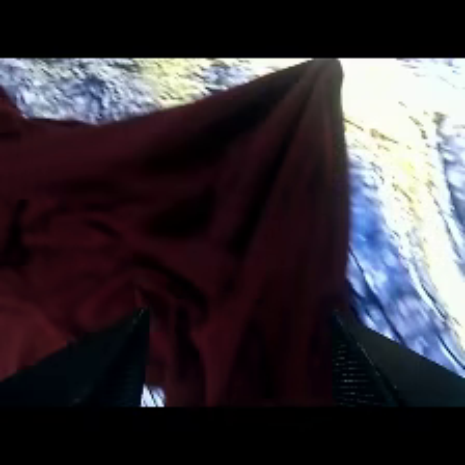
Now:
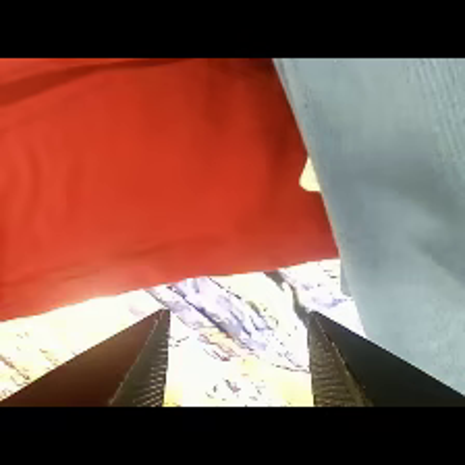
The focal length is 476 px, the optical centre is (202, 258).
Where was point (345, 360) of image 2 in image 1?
on the gripper
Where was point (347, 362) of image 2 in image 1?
on the gripper
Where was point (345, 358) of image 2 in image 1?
on the gripper
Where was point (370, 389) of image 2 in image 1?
on the gripper
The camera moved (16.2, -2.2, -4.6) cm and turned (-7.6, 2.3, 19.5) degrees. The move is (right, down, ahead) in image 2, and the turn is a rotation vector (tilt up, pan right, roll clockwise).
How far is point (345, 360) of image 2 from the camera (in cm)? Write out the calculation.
In image 1: it moves with the camera, so can't triangulate
Depth ≈ 14.0 cm
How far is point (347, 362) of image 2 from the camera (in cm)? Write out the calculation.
In image 1: it moves with the camera, so can't triangulate
Depth ≈ 14.0 cm
